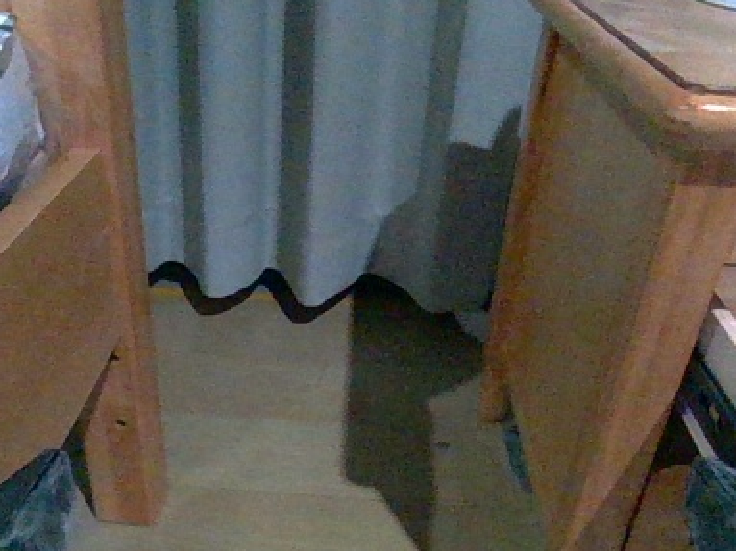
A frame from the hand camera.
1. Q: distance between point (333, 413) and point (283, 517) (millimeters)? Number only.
185
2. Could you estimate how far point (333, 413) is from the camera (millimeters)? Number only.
917
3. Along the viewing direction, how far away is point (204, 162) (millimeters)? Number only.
944
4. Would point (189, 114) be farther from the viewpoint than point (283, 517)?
Yes
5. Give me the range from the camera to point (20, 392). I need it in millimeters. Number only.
406
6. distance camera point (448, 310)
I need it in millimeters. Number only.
1078
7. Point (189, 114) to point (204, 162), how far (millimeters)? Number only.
61
